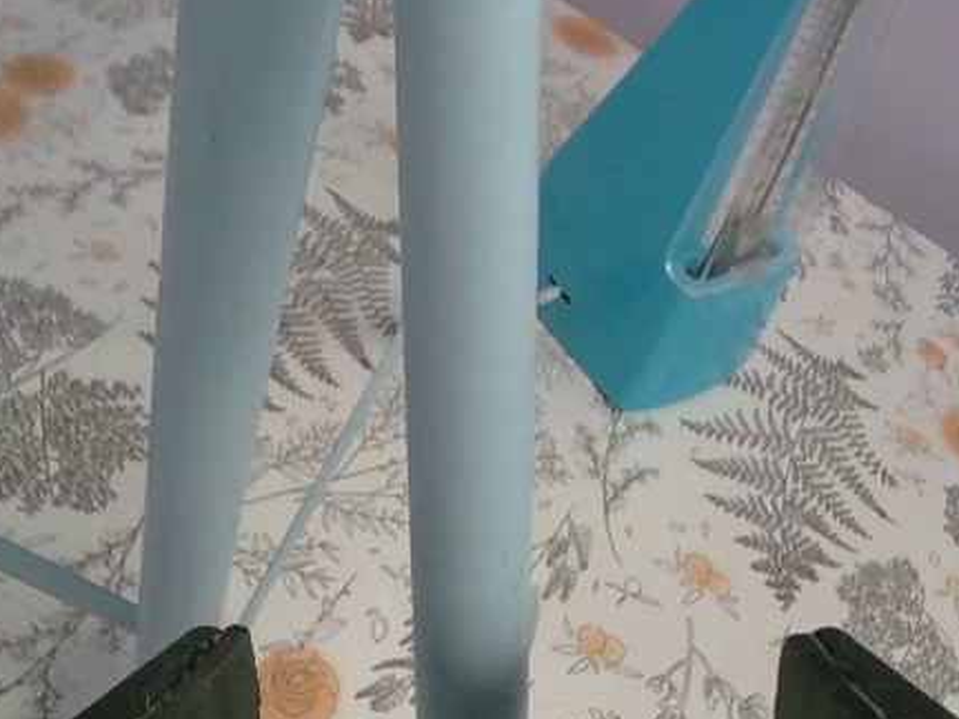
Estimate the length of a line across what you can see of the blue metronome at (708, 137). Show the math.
Actual span ≈ 9.7 cm
Opposite edges: (615, 88), (817, 194)
Span in the image = sqrt((817 - 615)^2 + (194 - 88)^2) = 228 px
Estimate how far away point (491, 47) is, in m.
0.082
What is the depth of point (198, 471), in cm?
14.9
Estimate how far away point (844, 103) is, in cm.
36.7
